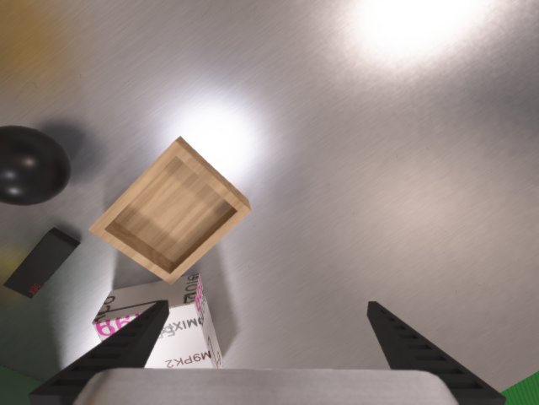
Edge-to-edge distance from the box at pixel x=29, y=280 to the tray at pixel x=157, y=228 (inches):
0.9
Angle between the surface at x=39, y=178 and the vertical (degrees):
41
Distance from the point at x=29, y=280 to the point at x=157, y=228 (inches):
3.4
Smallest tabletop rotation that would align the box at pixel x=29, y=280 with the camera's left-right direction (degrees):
45
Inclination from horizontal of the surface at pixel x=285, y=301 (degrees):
0
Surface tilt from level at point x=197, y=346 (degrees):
0
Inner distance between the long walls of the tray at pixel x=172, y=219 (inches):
1.9
